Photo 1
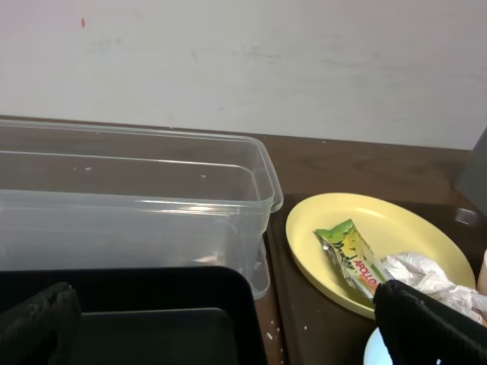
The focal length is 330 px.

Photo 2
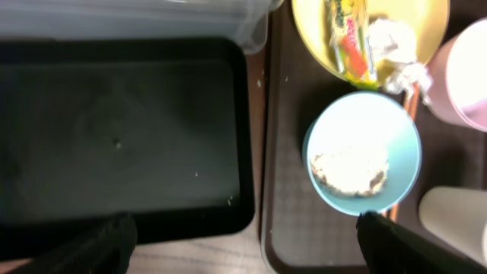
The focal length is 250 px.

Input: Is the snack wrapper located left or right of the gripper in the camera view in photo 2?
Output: right
